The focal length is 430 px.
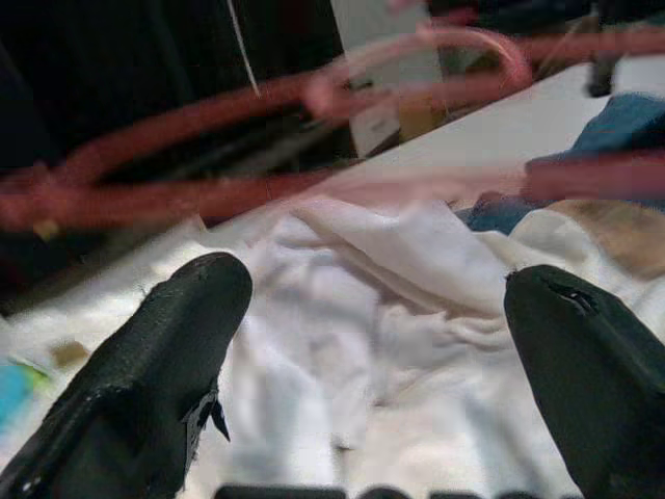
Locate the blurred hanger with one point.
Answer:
(260, 136)

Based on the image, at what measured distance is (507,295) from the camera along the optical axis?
104 millimetres

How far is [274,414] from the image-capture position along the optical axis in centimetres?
17.8

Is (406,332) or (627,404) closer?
(627,404)

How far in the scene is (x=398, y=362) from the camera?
0.230 meters

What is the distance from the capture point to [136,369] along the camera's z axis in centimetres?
6.0

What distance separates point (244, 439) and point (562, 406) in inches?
5.09

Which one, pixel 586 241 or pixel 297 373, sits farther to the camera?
pixel 586 241

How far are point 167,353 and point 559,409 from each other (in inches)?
2.81

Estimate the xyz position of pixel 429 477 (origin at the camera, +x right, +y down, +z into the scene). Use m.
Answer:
(0.039, 0.096, 0.173)

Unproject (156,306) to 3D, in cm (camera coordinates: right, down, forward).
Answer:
(-3.1, 1.0, 7.2)

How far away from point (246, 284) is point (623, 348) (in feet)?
0.263

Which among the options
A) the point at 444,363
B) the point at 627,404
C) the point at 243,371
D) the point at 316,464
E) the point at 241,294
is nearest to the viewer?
the point at 627,404

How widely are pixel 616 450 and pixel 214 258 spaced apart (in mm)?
83

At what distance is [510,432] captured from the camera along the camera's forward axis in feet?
0.576

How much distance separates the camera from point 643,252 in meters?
0.219

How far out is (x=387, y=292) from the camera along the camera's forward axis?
0.715ft

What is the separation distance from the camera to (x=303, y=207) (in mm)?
202
